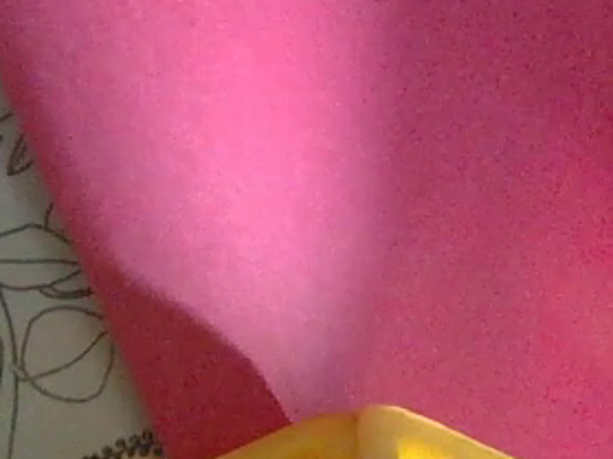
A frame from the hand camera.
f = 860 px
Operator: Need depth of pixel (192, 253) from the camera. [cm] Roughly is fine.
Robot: 9 cm
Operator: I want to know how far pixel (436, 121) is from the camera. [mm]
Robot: 102 mm
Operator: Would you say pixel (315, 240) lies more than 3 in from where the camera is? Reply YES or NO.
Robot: YES
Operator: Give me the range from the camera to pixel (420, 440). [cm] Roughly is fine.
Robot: 8 cm
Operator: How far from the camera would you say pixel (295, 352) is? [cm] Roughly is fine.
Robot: 9 cm
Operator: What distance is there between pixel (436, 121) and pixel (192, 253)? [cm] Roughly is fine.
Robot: 4 cm
